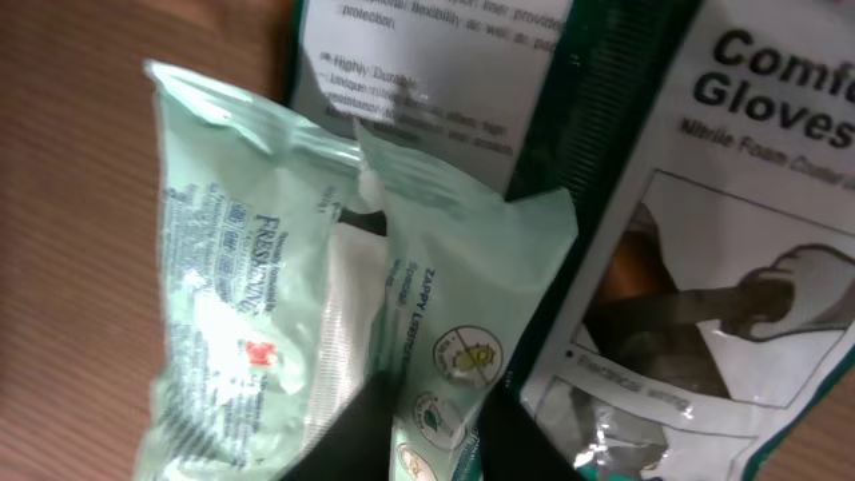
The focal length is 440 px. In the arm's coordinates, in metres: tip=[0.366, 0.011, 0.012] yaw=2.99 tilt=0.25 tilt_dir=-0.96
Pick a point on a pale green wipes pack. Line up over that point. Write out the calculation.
Pale green wipes pack: at (478, 247)
Going straight down, the gripper lands at: (426, 394)
Error right in the image ≈ 0.011 m
Error up in the image ≈ 0.036 m
Image right, in the arm's axes = (cos(yaw), sin(yaw)) = (cos(2.99), sin(2.99)) = (-0.989, 0.151)
Image up, in the arm's axes = (-sin(yaw), cos(yaw)) = (-0.151, -0.989)
Move = error right × image right + error up × image up = 0.011 × (-0.989, 0.151) + 0.036 × (-0.151, -0.989) = (-0.016, -0.034) m
Goal = tip + move = (0.366, 0.011) + (-0.016, -0.034) = (0.350, -0.023) m
Length of the move = √((-0.016)² + (-0.034)²) = 0.038 m
Lined up before the move (within 0.02 m)? 0.038 ≥ 0.02, so no
